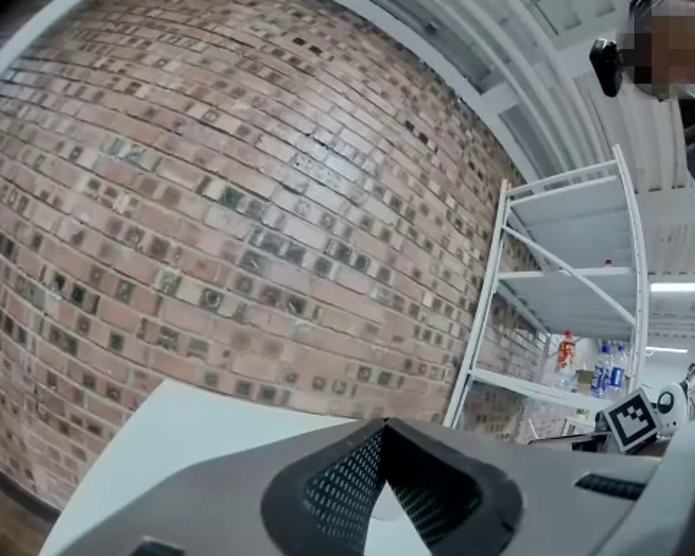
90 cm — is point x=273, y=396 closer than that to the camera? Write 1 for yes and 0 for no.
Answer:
1
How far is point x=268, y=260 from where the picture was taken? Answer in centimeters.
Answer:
approximately 56.2 cm
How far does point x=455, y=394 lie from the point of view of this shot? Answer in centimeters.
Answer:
approximately 72.0 cm
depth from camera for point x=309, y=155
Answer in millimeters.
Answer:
approximately 623 mm
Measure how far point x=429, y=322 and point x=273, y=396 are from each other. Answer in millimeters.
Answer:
approximately 568 mm
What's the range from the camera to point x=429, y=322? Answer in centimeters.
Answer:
approximately 74.4 cm
